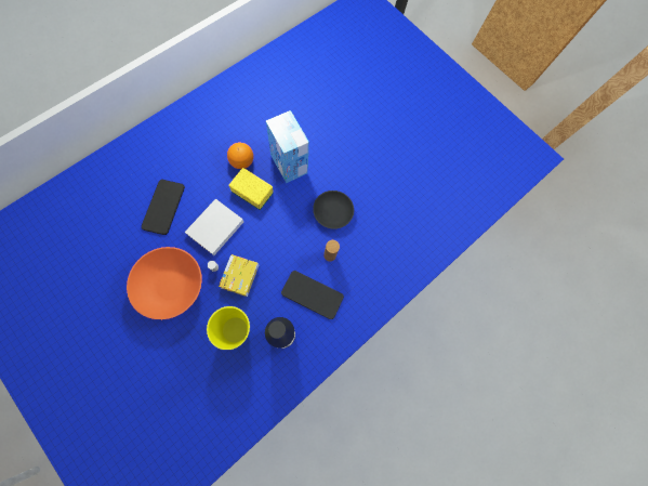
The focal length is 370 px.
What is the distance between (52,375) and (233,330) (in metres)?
0.404

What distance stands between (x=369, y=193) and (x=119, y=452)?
829mm

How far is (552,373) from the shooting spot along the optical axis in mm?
1640

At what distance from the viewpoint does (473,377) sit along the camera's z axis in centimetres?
161.5

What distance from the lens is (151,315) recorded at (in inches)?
32.93

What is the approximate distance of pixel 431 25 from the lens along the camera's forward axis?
2.145 meters

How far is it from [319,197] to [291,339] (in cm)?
38.5

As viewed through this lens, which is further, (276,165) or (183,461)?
(276,165)

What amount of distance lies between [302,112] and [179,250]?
51.3cm

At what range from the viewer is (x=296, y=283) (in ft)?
2.980

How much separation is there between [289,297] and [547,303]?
1393mm

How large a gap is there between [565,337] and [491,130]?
3.722 feet

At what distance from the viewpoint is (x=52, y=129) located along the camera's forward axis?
0.895 meters

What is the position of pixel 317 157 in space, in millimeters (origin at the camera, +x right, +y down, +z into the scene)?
(-19, -234, 1016)

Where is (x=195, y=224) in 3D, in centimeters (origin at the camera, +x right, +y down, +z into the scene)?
(-32.1, -4.6, 92.0)

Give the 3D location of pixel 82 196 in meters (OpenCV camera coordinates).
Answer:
(-0.619, -0.119, 0.943)

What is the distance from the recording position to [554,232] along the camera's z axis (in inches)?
71.98

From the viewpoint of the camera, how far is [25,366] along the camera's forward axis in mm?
826

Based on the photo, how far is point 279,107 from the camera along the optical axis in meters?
1.053

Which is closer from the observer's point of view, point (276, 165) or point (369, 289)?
point (369, 289)
